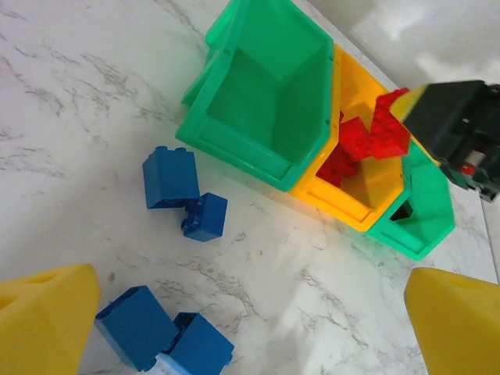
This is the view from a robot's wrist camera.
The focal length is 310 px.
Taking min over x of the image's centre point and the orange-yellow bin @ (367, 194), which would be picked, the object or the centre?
the centre

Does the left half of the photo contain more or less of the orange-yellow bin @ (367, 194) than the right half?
less

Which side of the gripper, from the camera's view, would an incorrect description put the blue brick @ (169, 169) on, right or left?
right

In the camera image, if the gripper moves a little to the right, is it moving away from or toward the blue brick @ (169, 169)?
away from

